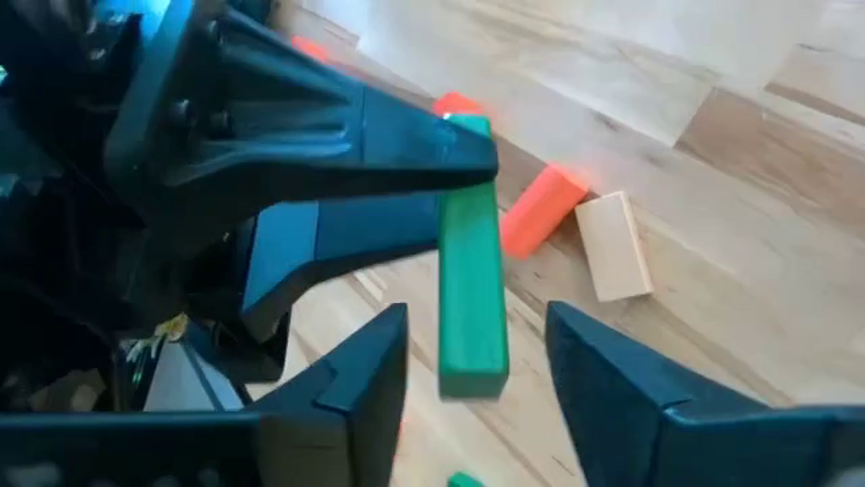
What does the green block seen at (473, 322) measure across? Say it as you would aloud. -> Fourteen millimetres
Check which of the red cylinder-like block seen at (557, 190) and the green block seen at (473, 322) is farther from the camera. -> The red cylinder-like block
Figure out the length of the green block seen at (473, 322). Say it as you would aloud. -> Fifty-one millimetres
